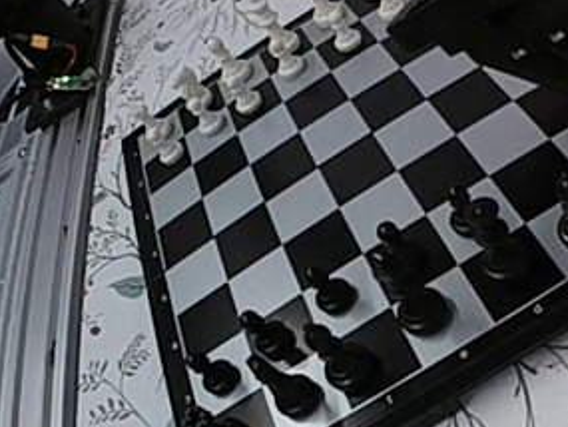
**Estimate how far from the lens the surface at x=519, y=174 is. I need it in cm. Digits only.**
27.2

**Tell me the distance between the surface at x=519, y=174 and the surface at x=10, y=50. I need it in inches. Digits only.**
20.1

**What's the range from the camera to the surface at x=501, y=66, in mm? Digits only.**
243

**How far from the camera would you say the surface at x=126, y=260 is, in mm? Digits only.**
401

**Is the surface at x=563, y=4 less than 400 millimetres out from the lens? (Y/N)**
Y

